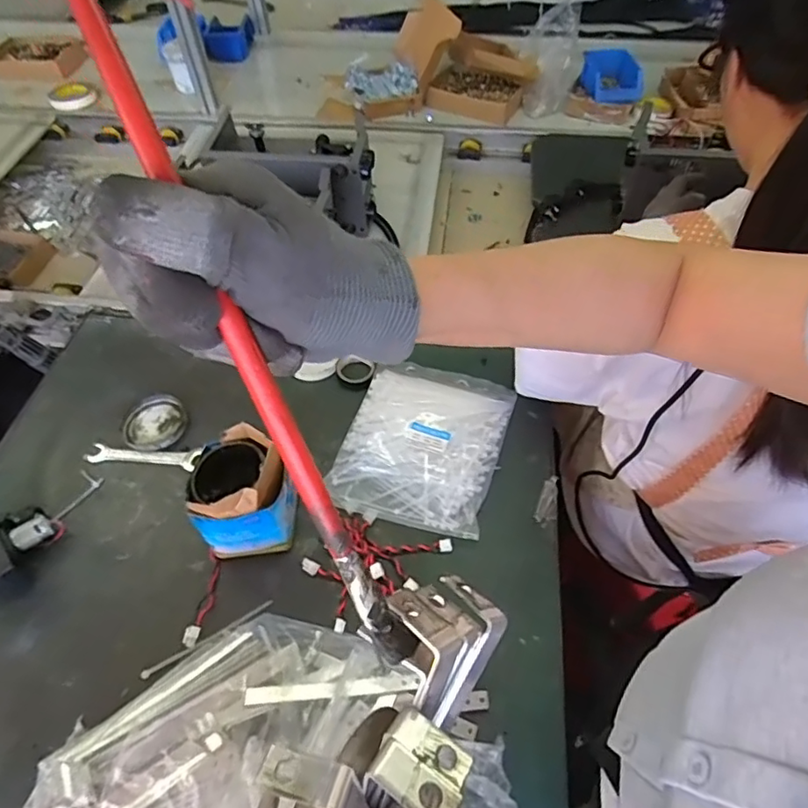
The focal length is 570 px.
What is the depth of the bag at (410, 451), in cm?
76.5
